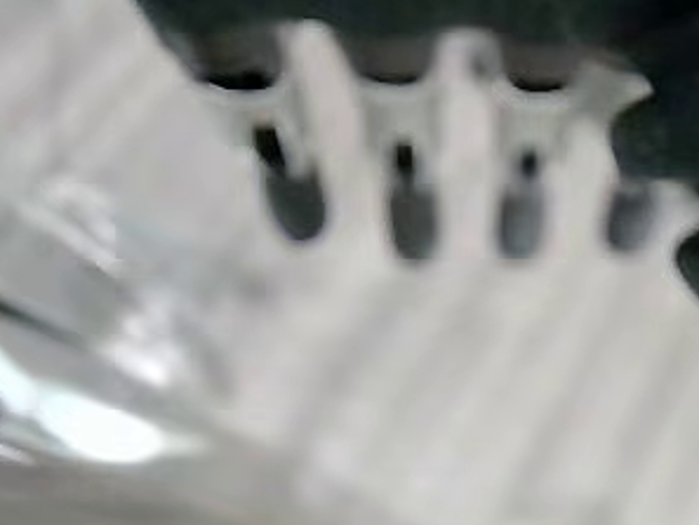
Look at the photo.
Prompt: Camera-to-spot at (655, 95) range? Report lengths in m. Tell me briefly.
Response: The depth is 0.064 m.

Prompt: Along the viewing direction, how far away is the spot at (147, 229)? Report lengths in m. Tell me briefly.
Response: 0.576 m, roughly.

Prompt: Compute the depth of the spot at (172, 133) in camera coordinates. Report lengths in m. Tell me briefly.
Response: Roughly 0.604 m.

Prompt: What depth would a depth sensor at the camera report for the spot at (300, 359)? Report lengths in m. Tell me briefly.
Response: Depth: 0.555 m.

Prompt: what's the real distance the spot at (410, 422) to the spot at (300, 359)
Report lengths in m. Tell me briefly.
Response: Around 0.101 m.

Prompt: So how far away from us is the spot at (210, 201) in this picture? Report lengths in m. Tell me briefly.
Response: 0.589 m, roughly.

Prompt: Please tell me the depth of the spot at (337, 274) as seen from the camera. Report lengths in m. Tell me briefly.
Response: The spot at (337, 274) sits about 0.583 m away.

Prompt: What is the Euclidean distance between the spot at (172, 133) and the spot at (147, 229)? Report lengths in m. Tell me briefly.
Response: ~0.082 m

